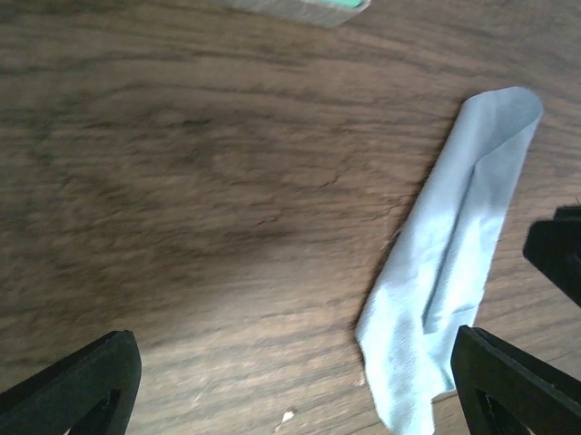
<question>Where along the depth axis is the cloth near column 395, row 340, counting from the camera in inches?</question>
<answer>6.0</answer>
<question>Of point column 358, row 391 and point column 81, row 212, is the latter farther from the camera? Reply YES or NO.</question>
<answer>NO</answer>
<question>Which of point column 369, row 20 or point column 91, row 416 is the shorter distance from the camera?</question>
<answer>point column 91, row 416</answer>
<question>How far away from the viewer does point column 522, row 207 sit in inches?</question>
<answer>7.4</answer>
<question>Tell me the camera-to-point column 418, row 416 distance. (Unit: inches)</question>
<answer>6.5</answer>
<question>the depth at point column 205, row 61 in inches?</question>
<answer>4.2</answer>
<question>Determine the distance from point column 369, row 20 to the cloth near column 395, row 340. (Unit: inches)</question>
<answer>5.1</answer>
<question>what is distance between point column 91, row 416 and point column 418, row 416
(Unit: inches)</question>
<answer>5.6</answer>
